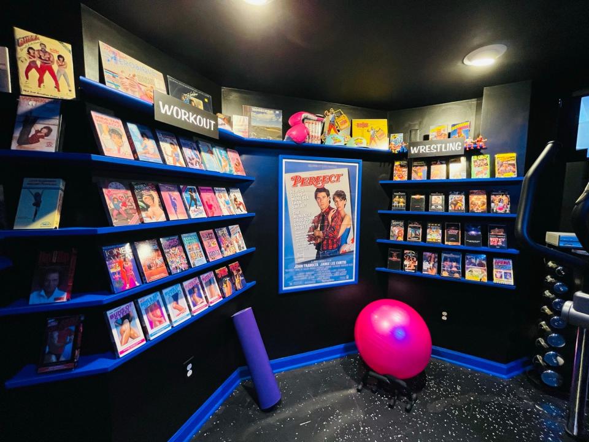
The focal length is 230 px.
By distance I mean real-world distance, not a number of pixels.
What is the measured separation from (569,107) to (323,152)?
8.21 feet

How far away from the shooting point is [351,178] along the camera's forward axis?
9.09 ft

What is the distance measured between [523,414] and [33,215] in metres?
3.87

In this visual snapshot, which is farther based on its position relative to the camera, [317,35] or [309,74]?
[309,74]

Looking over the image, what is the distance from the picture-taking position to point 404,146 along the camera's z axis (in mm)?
2746

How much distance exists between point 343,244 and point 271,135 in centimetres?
151

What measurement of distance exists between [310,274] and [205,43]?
2.36 m

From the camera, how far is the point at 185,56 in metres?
2.00

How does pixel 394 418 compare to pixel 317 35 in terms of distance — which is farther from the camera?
pixel 394 418

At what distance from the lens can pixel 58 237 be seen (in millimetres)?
1287

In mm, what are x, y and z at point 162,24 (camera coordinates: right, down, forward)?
(-931, -1387, 1636)

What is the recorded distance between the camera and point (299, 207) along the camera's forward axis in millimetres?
2594

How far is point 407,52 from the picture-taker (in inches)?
74.2

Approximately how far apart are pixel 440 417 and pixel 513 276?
5.25ft

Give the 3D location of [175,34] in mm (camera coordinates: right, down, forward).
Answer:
(-894, -1394, 1731)

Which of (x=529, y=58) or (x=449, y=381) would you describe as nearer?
(x=529, y=58)

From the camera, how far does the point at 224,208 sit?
6.98 ft

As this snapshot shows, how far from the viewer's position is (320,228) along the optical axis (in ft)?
8.86

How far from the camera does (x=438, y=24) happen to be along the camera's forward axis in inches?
62.3

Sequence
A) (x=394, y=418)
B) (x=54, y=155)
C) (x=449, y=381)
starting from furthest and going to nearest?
1. (x=449, y=381)
2. (x=394, y=418)
3. (x=54, y=155)

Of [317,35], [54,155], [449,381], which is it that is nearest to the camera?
[54,155]

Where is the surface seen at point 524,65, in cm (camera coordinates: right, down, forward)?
(208, -140, 209)

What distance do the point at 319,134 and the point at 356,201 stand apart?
899mm
